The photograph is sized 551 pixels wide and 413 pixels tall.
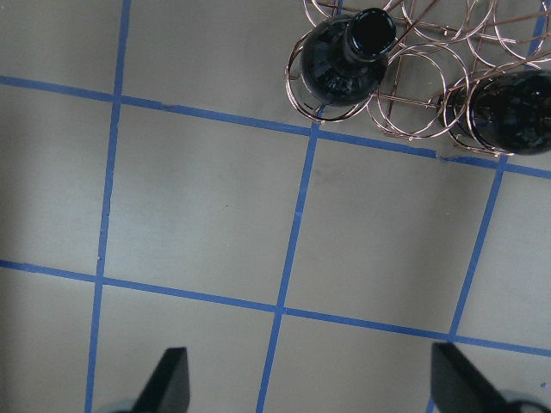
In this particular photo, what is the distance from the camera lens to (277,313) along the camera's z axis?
536 mm

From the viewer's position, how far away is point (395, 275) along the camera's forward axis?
0.522 meters

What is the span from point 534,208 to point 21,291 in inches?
26.79

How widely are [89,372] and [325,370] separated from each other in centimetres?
33.1

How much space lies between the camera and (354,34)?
22.9 cm

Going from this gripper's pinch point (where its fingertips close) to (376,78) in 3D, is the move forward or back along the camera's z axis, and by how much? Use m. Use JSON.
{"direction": "forward", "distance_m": 0.154}

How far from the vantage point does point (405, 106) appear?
478 millimetres

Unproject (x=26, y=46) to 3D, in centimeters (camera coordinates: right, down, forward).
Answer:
(-30.3, -18.8, 47.0)

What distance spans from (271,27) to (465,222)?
33.9 cm

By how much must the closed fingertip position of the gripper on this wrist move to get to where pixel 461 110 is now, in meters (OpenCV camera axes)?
(0.158, -0.147, 0.211)

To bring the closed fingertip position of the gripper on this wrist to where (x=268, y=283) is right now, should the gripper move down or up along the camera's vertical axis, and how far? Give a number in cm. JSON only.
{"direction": "down", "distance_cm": 4.5}

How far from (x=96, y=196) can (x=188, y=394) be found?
41.9cm

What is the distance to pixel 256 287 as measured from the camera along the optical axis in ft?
1.734

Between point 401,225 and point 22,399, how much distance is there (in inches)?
23.15

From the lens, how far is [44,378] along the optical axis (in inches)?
22.07

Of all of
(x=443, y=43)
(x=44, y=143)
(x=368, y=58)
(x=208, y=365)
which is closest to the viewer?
(x=368, y=58)

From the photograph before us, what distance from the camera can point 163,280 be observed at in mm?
528

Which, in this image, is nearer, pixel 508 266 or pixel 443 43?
pixel 443 43

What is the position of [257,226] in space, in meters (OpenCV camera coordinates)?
(-0.029, 0.029, 0.512)

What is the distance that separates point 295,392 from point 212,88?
0.426 metres

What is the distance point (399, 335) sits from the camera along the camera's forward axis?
54.0 cm

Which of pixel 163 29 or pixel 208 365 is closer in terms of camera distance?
pixel 163 29

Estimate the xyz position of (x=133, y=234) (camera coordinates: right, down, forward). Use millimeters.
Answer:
(-190, 40, 516)

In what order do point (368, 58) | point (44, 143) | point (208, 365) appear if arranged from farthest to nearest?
point (208, 365)
point (44, 143)
point (368, 58)

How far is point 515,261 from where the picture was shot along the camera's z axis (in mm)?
517

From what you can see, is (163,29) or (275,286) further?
(275,286)

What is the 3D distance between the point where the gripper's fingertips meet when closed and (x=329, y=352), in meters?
0.416
